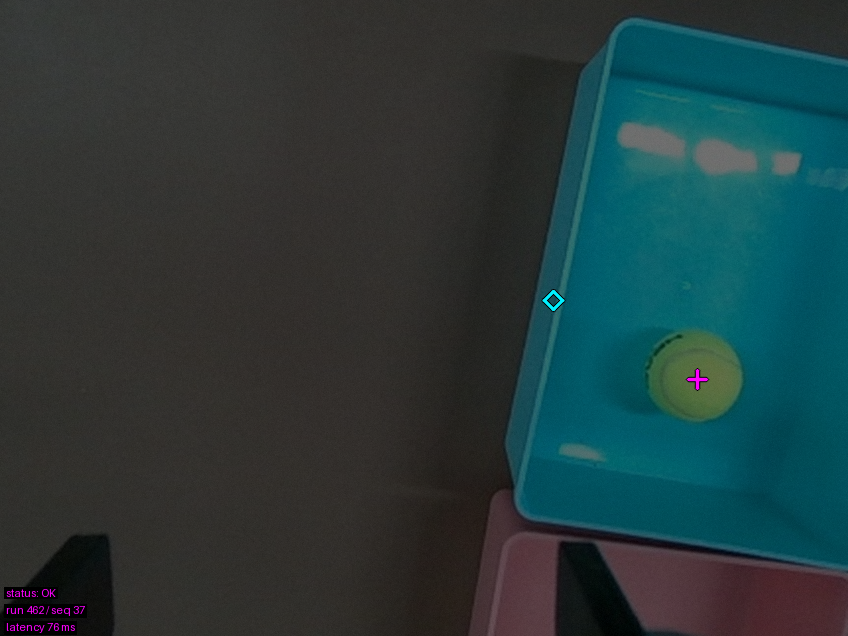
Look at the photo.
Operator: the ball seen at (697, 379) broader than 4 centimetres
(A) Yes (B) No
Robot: (A)
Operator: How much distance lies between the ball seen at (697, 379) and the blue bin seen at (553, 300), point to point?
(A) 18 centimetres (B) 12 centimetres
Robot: (B)
